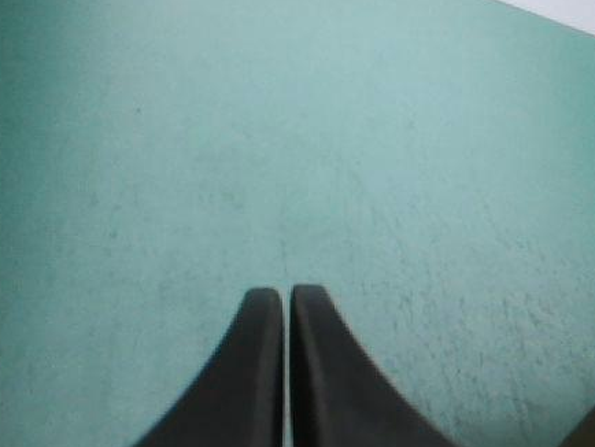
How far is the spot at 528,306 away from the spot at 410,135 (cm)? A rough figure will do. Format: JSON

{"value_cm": 14}

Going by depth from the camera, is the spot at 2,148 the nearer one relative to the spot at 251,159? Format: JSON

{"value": true}

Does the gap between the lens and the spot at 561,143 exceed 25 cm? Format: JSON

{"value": true}

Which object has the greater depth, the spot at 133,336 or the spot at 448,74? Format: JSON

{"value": "spot at 448,74"}

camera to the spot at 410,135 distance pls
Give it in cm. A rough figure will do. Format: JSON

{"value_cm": 48}

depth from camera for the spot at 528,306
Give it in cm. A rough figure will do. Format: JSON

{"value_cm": 44}

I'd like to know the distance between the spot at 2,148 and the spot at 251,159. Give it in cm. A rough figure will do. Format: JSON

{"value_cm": 14}

